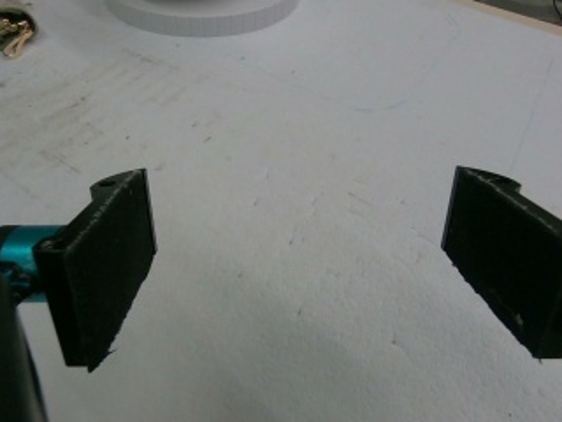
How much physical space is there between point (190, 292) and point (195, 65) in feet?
0.55

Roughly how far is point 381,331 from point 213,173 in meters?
0.11

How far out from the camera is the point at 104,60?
25.4 centimetres

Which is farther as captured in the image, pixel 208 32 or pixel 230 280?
pixel 208 32

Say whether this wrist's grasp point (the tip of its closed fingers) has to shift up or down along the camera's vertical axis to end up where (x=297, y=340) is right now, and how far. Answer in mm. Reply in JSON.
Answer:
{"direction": "down", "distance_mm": 42}

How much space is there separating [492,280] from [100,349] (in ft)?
0.29

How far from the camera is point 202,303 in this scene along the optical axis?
14.9 cm

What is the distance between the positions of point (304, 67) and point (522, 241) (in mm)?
211

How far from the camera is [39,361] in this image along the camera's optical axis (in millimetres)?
131

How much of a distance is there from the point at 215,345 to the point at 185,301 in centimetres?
2.2

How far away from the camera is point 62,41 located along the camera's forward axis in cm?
26.7

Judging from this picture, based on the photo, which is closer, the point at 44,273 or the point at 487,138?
the point at 44,273

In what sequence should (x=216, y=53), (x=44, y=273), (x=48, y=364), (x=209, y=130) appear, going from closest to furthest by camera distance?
(x=44, y=273)
(x=48, y=364)
(x=209, y=130)
(x=216, y=53)

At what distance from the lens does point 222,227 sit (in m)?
0.17

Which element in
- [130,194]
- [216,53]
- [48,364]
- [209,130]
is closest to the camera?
[130,194]

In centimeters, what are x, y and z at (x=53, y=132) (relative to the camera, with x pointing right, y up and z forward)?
(-12.6, 4.3, 20.6)

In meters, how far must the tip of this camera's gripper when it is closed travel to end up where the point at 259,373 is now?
0.06

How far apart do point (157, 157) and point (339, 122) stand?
0.348ft

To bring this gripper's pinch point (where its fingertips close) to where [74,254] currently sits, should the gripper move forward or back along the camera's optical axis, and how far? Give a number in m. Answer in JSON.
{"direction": "back", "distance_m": 0.044}

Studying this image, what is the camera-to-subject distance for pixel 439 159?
0.21m

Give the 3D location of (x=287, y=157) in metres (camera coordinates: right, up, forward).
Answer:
(0.003, 0.029, 0.204)

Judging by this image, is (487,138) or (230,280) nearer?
(230,280)

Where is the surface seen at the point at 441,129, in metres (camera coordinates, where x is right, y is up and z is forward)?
(0.095, 0.048, 0.228)

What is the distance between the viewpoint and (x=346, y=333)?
0.15m

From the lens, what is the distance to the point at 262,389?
0.13 meters

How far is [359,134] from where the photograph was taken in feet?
0.72

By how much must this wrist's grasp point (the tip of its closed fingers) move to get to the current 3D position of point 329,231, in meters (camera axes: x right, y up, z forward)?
(0.017, -0.003, 0.063)
